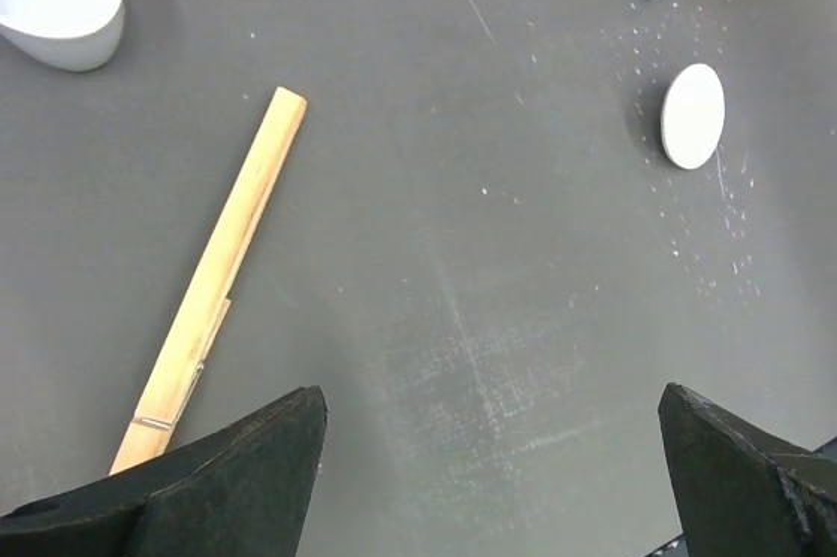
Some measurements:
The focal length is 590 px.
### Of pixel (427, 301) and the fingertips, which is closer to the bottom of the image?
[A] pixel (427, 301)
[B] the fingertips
[B] the fingertips

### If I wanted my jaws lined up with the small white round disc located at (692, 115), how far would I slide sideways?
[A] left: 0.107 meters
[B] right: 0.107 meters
[B] right: 0.107 meters

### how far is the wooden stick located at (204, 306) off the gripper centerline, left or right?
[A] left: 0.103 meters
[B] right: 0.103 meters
[A] left: 0.103 meters

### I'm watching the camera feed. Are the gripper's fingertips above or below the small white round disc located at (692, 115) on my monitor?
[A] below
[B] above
[A] below

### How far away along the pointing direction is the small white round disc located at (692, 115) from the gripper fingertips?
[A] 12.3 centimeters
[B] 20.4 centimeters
[B] 20.4 centimeters

